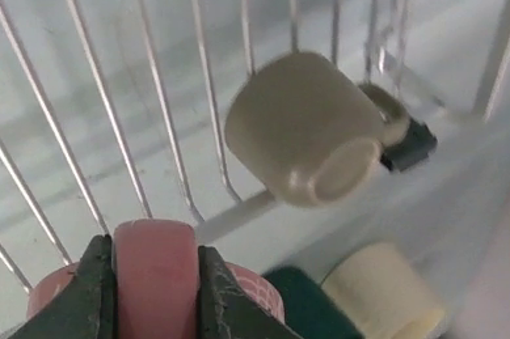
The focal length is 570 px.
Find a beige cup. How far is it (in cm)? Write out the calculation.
Position in the image: (306, 124)
Endpoints: (251, 76), (359, 184)
Size in pixels = √((359 - 251)² + (184 - 76)²) = 153 px
Actual size ≈ 7.2 cm
Distance from the camera = focal length · actual size / size in pixels = 570 · 7.2 / 153 = 26.8 cm
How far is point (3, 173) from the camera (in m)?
0.287
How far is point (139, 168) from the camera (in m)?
0.333
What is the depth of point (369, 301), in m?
0.530
